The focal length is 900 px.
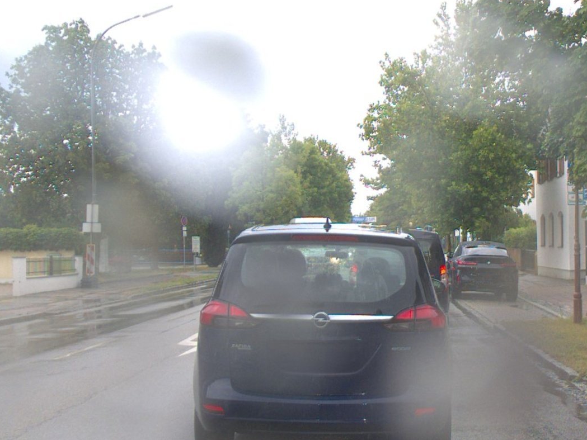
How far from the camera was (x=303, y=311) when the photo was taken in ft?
18.8

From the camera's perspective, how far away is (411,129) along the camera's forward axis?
1537 inches

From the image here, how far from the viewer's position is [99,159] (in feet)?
131

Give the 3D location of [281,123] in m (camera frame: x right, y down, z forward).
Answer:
(-0.83, -6.62, 65.82)

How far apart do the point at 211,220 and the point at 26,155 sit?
22.7m

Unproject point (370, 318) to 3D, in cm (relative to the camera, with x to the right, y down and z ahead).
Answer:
(48, 59, 567)

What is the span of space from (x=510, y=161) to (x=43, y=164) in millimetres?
19914

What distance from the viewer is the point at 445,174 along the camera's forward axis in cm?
3854

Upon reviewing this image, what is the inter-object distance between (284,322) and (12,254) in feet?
101

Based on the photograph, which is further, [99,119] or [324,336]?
[99,119]

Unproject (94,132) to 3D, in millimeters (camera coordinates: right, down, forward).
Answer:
(-9218, -3889, 43743)

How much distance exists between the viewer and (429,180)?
122 feet

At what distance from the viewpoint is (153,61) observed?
140 ft

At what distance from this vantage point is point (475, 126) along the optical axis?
37.7 metres

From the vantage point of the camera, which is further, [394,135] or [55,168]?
[55,168]

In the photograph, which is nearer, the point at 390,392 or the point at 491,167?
the point at 390,392

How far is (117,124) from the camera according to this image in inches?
1586

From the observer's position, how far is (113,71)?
137 feet

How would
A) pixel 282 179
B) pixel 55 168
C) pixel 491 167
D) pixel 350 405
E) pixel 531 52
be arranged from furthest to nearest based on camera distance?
pixel 282 179 > pixel 55 168 > pixel 491 167 > pixel 531 52 > pixel 350 405

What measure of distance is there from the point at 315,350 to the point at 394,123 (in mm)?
33468

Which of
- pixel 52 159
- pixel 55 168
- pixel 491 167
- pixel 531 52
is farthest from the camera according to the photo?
pixel 55 168

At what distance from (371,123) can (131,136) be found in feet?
34.8

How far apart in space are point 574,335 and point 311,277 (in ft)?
30.5
